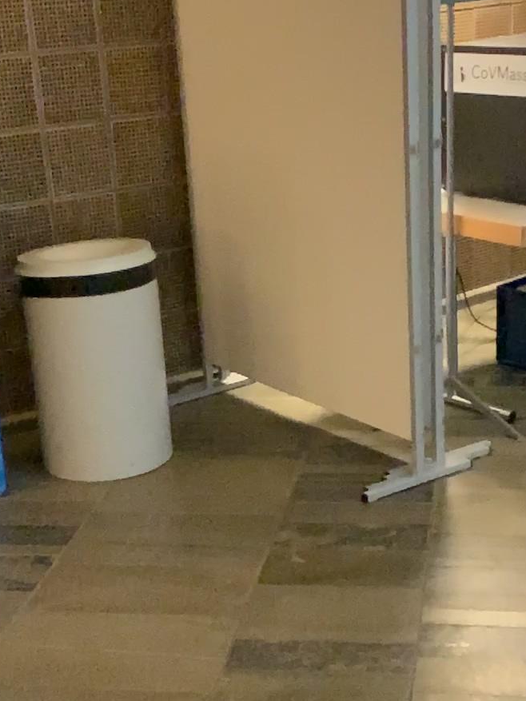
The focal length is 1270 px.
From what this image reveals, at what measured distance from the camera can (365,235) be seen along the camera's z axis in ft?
12.9

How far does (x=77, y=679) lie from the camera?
2991 millimetres

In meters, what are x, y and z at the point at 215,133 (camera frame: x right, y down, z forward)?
(-0.17, -0.76, 4.53)

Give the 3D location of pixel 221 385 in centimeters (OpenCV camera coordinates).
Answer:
(-16, 13, 484)

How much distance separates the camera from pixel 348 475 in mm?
4039

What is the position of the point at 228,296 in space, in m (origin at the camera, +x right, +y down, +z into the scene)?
(-0.13, -0.20, 4.72)

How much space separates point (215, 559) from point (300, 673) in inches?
26.2

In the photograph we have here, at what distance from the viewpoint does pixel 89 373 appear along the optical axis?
4.07m

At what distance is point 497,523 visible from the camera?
3.66 m

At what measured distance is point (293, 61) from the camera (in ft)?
13.3

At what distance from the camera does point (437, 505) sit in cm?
380

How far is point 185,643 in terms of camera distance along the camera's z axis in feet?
10.3

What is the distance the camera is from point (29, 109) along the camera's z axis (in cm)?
447
